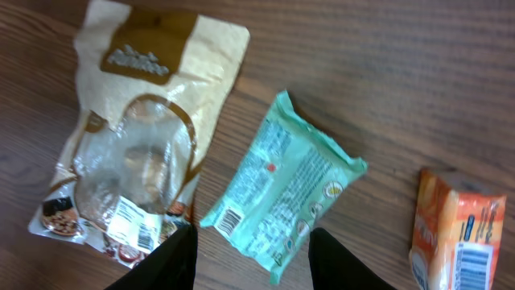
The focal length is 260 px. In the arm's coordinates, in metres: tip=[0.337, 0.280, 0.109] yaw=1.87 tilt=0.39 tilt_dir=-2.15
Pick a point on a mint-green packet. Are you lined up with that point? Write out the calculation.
Mint-green packet: pixel (298, 170)
Going straight down, the gripper lands at: (288, 179)
Error right in the picture ≈ 0.006 m
Error up in the picture ≈ 0.006 m
Picture right, in the arm's axes = (cos(yaw), sin(yaw)) = (cos(1.87), sin(1.87)) = (-0.295, 0.956)
Picture up, in the arm's axes = (-sin(yaw), cos(yaw)) = (-0.956, -0.295)
Move = error right × picture right + error up × picture up = 0.006 × (-0.295, 0.956) + 0.006 × (-0.956, -0.295) = (-0.008, 0.004) m
Target = tip + move = (0.337, 0.280) + (-0.008, 0.004) = (0.329, 0.284) m
Length of the move = √((-0.008)² + 0.004²) = 0.009 m
Lined up (within 0.02 m)? 0.009 < 0.02, so yes
